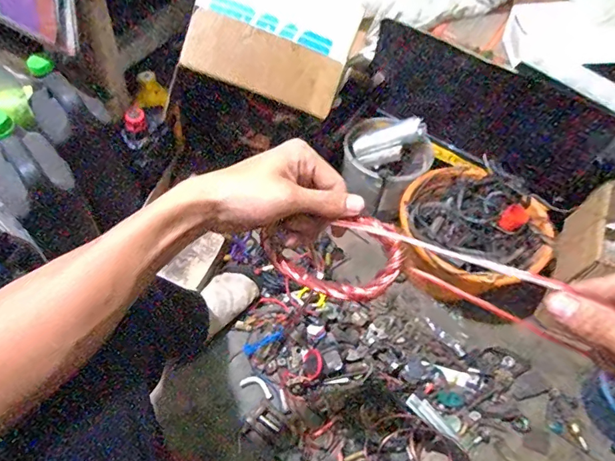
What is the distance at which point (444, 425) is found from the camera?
0.741 m

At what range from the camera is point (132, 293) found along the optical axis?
0.324 metres

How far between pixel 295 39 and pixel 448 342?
60.3 centimetres

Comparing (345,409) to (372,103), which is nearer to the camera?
(345,409)

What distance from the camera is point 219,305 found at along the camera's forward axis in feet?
2.565

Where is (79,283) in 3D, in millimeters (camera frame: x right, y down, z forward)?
(-165, 38, 300)

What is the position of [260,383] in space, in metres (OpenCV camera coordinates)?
(-0.086, 0.276, 0.775)

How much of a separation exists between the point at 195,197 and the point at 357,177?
66.4 cm

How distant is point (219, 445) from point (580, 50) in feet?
3.011

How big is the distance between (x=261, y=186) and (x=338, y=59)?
0.522 meters

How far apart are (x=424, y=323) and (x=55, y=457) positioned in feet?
2.222

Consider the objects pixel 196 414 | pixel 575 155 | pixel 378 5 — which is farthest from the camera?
pixel 378 5

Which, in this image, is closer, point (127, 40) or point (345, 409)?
point (345, 409)

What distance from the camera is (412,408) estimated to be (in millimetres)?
753

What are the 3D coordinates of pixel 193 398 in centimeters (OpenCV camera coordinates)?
(-19.8, 29.3, 73.2)

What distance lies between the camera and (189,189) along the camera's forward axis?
0.336m

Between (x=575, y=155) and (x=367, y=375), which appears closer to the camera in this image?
(x=367, y=375)

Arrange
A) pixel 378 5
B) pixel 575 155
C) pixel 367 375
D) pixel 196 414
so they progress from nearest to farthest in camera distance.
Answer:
1. pixel 196 414
2. pixel 367 375
3. pixel 575 155
4. pixel 378 5

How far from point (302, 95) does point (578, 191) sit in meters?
0.525

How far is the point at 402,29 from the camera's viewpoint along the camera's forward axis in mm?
902

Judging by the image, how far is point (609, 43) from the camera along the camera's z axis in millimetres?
887

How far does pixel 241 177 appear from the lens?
1.105 feet

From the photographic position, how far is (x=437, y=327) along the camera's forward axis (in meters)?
0.880
